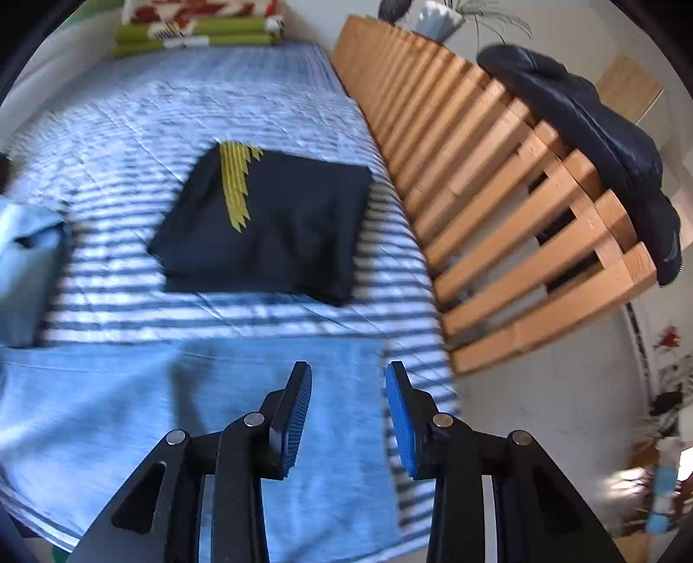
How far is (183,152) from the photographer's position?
0.330 metres

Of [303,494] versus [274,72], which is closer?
[303,494]

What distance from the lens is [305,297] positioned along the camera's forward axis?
0.884 ft

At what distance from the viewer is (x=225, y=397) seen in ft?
0.644

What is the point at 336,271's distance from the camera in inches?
11.65

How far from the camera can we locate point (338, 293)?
0.935ft

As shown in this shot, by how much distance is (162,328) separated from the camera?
0.202 metres

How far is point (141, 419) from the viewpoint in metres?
0.155

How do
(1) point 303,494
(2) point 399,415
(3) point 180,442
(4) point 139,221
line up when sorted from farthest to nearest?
(4) point 139,221
(1) point 303,494
(2) point 399,415
(3) point 180,442

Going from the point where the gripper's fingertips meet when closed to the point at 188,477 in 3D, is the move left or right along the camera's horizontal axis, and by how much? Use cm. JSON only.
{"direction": "left", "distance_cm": 4.5}

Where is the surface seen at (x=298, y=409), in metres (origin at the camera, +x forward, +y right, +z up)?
(0.090, -0.017, -0.041)

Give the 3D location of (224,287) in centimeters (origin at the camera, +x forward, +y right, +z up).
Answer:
(23.7, -11.4, 0.7)

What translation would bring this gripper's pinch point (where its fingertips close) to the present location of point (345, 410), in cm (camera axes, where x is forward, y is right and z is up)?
(9.7, 0.0, -6.7)

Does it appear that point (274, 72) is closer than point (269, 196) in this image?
No

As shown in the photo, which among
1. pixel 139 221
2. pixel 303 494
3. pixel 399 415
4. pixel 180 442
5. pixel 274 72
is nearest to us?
pixel 180 442

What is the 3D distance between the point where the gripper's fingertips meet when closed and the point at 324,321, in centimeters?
13.7

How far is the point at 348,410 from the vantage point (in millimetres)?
227

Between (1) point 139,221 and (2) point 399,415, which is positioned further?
(1) point 139,221

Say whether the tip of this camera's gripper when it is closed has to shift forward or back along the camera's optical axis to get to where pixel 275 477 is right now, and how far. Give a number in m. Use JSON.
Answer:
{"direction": "back", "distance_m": 0.068}

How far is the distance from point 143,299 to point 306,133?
16.87 inches

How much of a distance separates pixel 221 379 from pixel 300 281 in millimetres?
124

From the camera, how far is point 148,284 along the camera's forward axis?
21.2 cm

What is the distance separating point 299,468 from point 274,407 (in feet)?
0.498

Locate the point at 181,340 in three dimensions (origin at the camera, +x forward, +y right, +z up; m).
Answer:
(0.206, -0.145, -0.040)

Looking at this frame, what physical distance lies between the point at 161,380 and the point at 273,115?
53.5cm

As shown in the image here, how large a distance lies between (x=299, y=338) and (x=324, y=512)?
0.165 metres

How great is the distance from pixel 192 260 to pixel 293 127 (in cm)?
38.0
